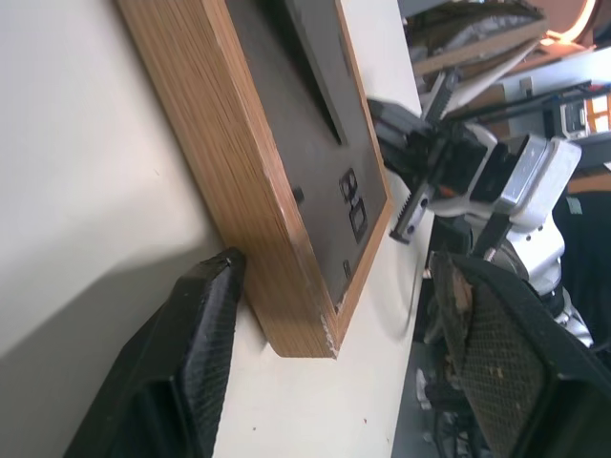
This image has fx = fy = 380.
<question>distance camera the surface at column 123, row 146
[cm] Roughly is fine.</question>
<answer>Depth: 9 centimeters.</answer>
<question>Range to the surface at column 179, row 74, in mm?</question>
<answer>About 91 millimeters.</answer>
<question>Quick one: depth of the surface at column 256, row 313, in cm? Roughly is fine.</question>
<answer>Its depth is about 12 centimeters.</answer>
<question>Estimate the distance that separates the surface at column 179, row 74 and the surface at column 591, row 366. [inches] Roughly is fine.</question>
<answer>Just about 4 inches.</answer>
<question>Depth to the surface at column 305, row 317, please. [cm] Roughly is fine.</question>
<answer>Roughly 11 centimeters from the viewpoint.</answer>
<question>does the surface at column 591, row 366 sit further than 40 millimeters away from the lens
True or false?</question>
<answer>true</answer>
